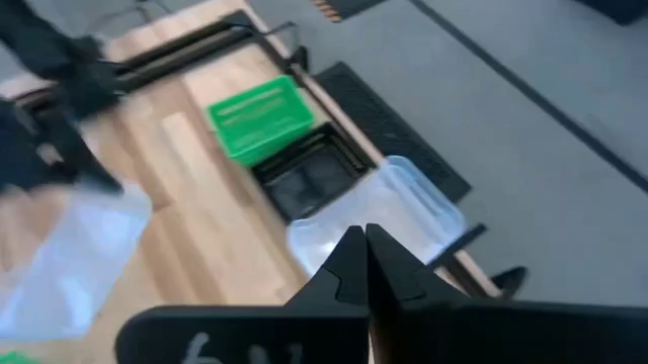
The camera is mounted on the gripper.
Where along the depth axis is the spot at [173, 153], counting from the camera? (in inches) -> Roughly 24.7 in
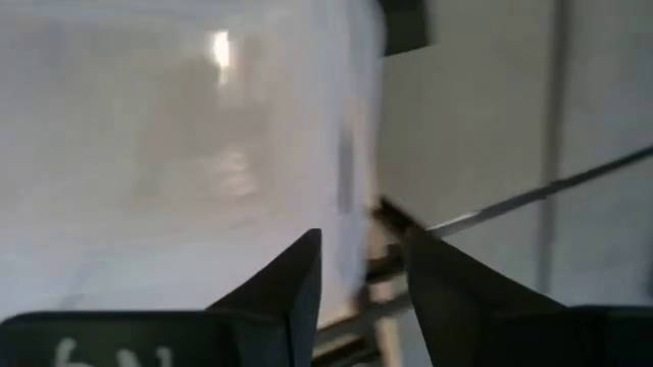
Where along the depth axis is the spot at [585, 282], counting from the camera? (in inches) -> Roughly 83.3 in
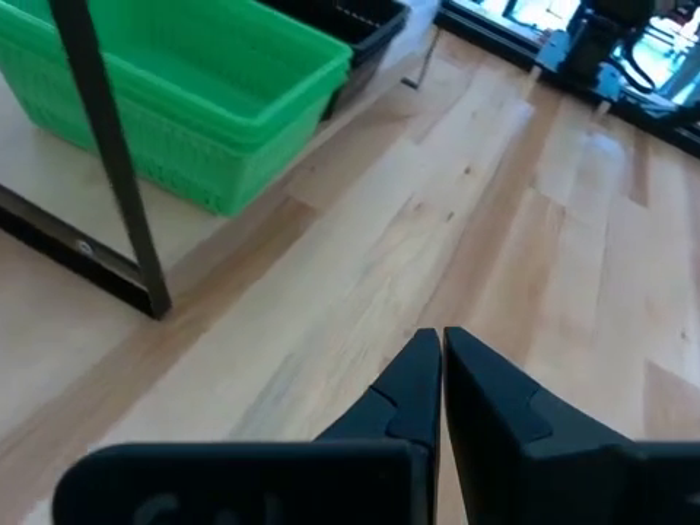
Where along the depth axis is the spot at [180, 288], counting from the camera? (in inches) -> Roughly 11.1 in
